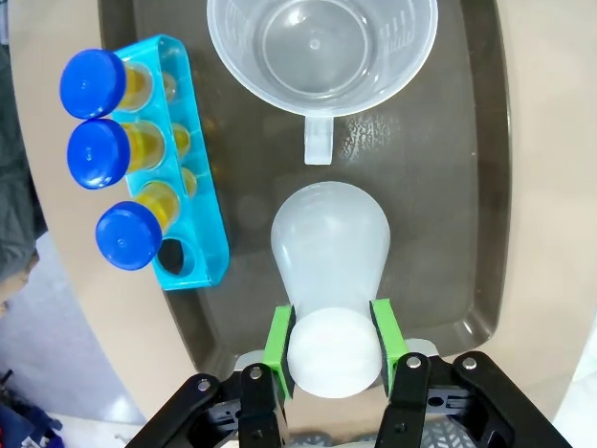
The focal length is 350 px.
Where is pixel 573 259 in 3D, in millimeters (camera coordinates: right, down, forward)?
(298, 38, 291)

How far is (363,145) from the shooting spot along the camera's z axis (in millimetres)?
250

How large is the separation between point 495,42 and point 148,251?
0.263 metres

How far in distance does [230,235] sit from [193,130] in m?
0.090

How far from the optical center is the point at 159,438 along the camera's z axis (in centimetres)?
7.7

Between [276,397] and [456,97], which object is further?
[456,97]

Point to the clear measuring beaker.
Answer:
(320, 46)

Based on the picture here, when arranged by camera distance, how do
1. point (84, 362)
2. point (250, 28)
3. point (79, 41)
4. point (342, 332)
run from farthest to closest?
1. point (84, 362)
2. point (79, 41)
3. point (250, 28)
4. point (342, 332)

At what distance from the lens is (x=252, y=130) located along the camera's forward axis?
0.247 metres

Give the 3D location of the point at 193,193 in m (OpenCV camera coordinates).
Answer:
(-0.069, -0.020, 0.220)

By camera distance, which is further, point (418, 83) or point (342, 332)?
point (418, 83)

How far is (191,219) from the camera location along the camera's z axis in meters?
0.215

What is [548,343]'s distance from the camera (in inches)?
13.00

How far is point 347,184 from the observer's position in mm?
261

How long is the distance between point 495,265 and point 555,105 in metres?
0.157

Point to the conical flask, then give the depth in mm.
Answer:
(330,244), 183 mm

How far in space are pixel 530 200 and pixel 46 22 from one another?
0.470 m

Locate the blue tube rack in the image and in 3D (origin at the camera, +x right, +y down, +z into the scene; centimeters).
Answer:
(191, 176), at (-7.1, -3.1, 22.1)

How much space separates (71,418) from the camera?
5.747 feet

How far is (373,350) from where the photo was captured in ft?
0.401
